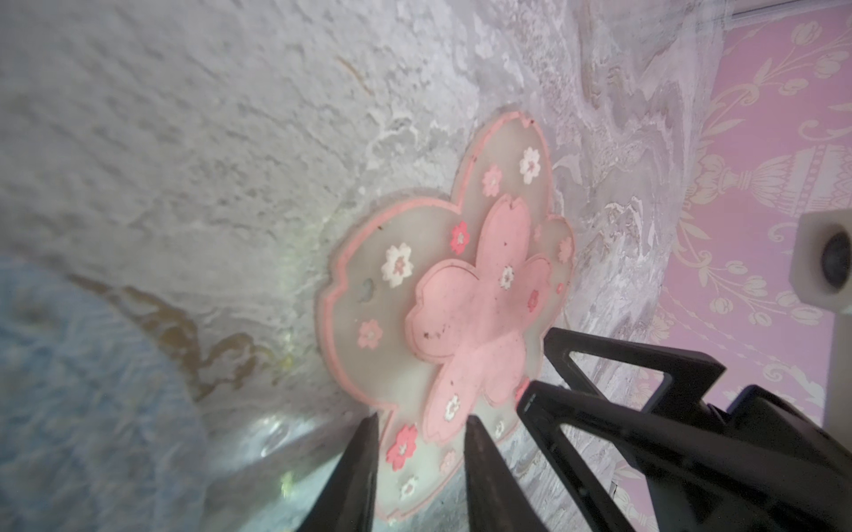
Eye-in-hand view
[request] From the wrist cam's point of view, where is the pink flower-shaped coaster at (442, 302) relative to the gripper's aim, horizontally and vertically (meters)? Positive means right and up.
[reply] 0.008, 0.027
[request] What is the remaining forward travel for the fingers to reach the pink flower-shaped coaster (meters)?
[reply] 0.029
